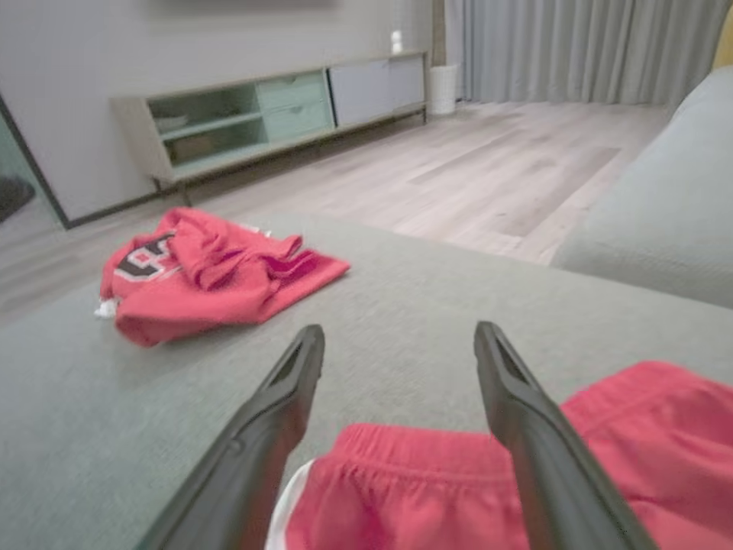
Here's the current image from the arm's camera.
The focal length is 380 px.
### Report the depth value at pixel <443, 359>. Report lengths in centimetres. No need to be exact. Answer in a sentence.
The depth of pixel <443, 359> is 25 centimetres.

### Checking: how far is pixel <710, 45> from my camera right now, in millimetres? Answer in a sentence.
The camera is separated from pixel <710, 45> by 2365 millimetres.

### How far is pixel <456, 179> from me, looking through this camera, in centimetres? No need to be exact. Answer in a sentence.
In this image, the depth of pixel <456, 179> is roughly 175 centimetres.

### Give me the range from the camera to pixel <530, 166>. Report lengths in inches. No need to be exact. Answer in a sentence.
Seen from the camera, pixel <530, 166> lies at a depth of 71 inches.

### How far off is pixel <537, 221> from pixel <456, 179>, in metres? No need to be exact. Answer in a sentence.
Pixel <537, 221> lies at a distance from pixel <456, 179> of about 0.57 metres.

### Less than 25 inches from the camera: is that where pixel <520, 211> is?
No

